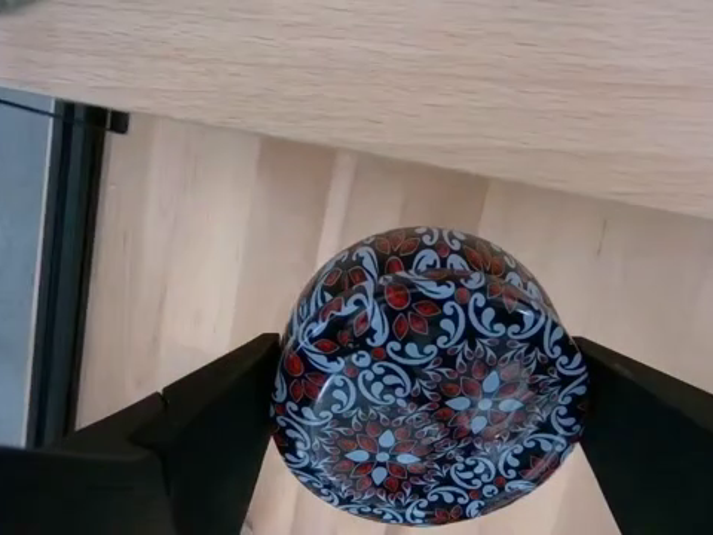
The distance from the camera to point (x=186, y=257) comes out to 12 inches.
The depth of point (x=675, y=354) is 11 inches.
Point (x=6, y=164) has a depth from the camera of 47 inches.
